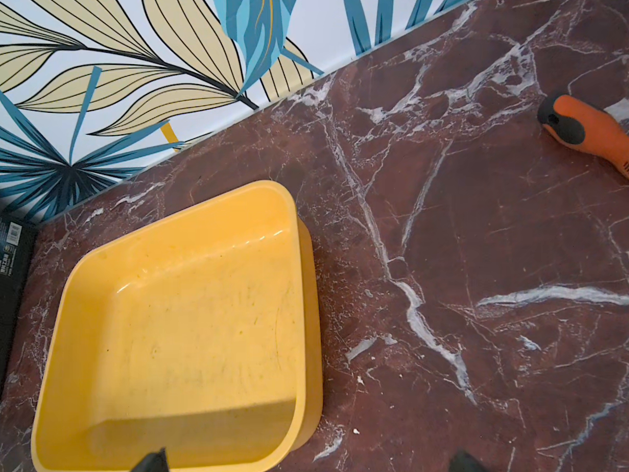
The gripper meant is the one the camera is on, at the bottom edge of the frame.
the yellow tray seen at (x=182, y=364) horizontal side vs hand ... left
the orange-handled screwdriver seen at (x=579, y=125) side relative to gripper (left/right) ... right
the orange-handled screwdriver seen at (x=579, y=125) depth (from camera) ... 0.276 m
in-hand camera vertical offset from the gripper axis to the orange-handled screwdriver seen at (x=579, y=125) ... up 0.059 m
